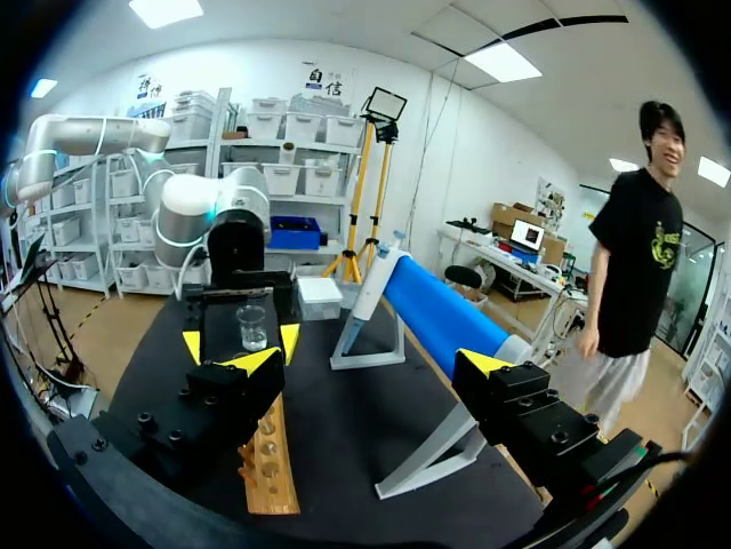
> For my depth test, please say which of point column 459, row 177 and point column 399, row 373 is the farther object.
point column 459, row 177
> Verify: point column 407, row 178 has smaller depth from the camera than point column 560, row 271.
no
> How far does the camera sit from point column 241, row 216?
0.23 metres
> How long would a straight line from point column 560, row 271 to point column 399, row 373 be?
1.70 metres
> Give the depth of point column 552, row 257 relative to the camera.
2.72 metres
